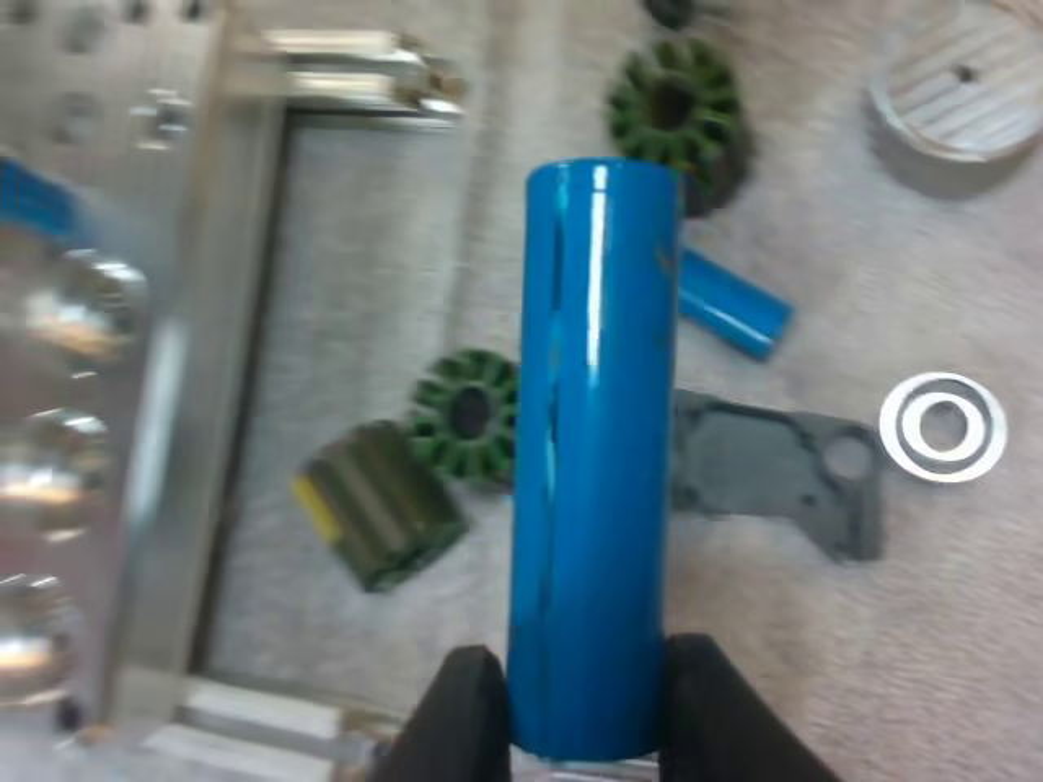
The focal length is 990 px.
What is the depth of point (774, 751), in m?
0.069
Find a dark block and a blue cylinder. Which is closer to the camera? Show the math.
Dark block: pixel (378, 510), depth ≈ 28.8 cm
Blue cylinder: pixel (598, 458), depth ≈ 8.2 cm
Compare the depths: 8.2 < 28.8
Closer: blue cylinder
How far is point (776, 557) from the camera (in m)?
0.286
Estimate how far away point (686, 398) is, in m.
0.293
